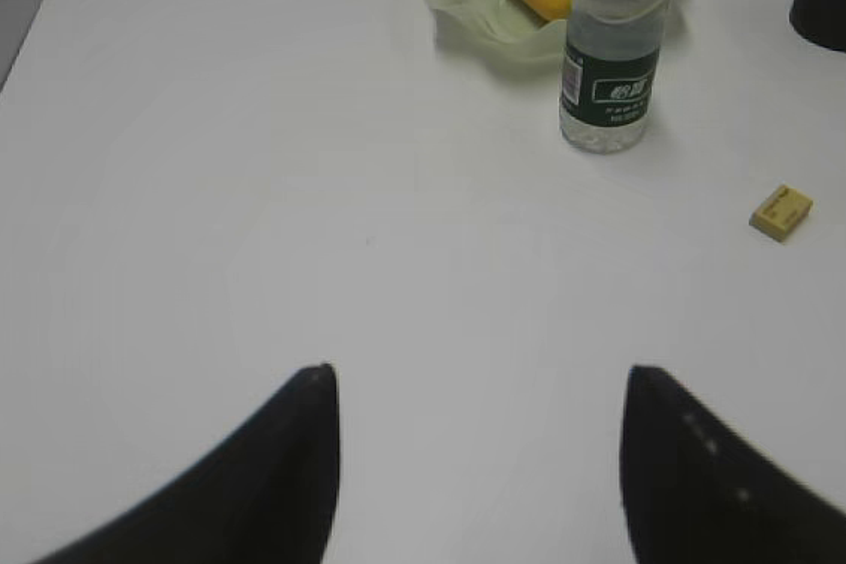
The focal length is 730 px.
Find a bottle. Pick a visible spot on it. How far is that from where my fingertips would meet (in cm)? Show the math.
Where the fingertips would meet: pixel (478, 440), depth ≈ 12.0 cm
Bottle: pixel (615, 39), depth ≈ 42.8 cm
Forward = object depth - fingertip depth = 42.8 - 12.0 = 30.8 cm
Right of the fingertips ≈ 8.6 cm
Down from the fingertips ≈ -14.2 cm
Total distance = √(forward² + right² + down²) = √(30.8² + 8.6² + (-14.2)²) = 35.0 cm
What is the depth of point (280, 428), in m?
0.10
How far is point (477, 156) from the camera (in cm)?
50.0
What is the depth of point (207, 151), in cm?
51.6
